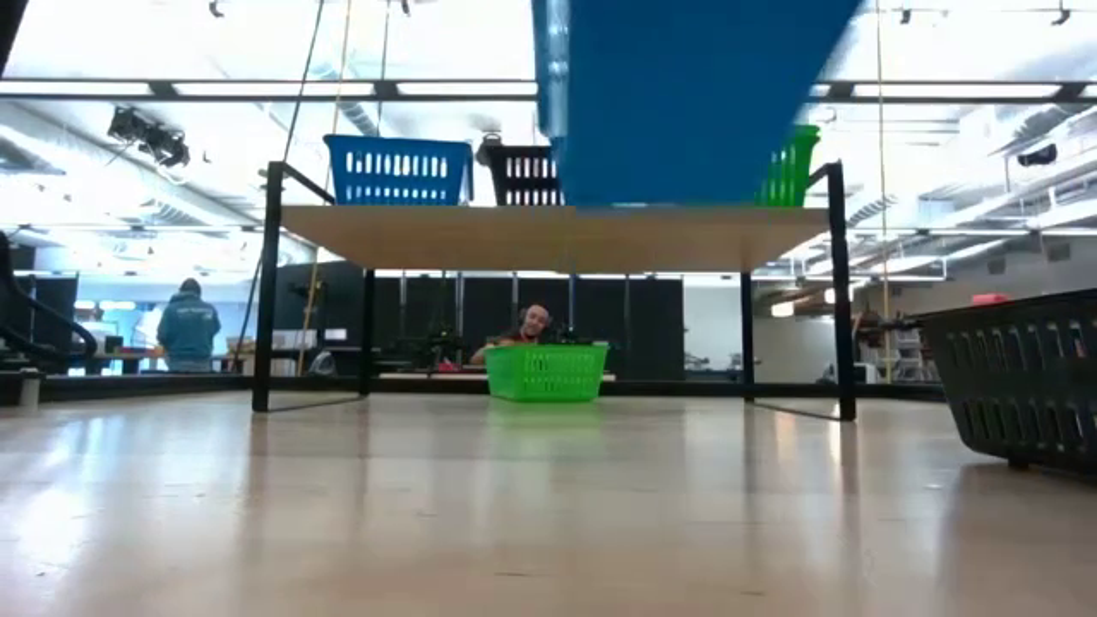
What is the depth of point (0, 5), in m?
0.330
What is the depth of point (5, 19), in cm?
33.5
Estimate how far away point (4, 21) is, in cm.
33.5
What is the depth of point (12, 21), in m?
0.337
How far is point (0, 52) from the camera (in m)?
0.342
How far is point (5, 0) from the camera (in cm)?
33.0
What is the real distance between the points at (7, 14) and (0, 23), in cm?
0.7
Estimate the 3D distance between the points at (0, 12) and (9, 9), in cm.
0.5
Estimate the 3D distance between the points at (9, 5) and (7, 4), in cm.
0.1
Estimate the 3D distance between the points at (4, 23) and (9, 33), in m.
0.006
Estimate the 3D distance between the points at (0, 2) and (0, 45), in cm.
2.5
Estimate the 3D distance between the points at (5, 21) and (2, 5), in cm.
0.9
